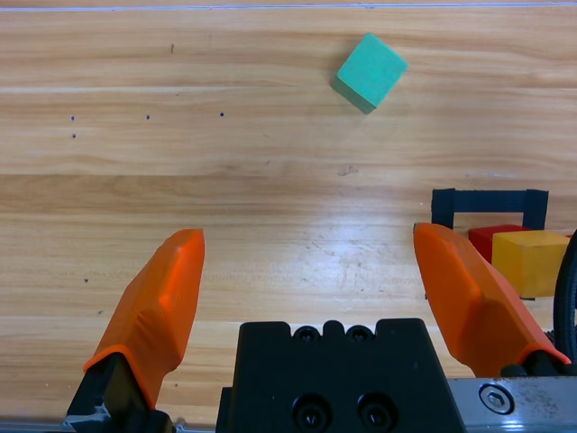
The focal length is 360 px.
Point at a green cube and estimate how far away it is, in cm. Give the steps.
Pixel: (371, 71)
Edges: (348, 57), (389, 90)
Span in the image = sqrt((389 - 348)^2 + (90 - 57)^2) = 53 px
Actual span: about 3.9 cm
Distance from the camera = focal length * actual span / span in the image = 360 * 3.9 / 53 = 26.5 cm
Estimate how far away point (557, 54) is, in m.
0.29
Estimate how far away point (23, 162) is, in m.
0.33
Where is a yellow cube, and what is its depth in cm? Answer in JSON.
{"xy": [527, 257], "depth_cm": 24.3}
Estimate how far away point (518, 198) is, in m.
0.31
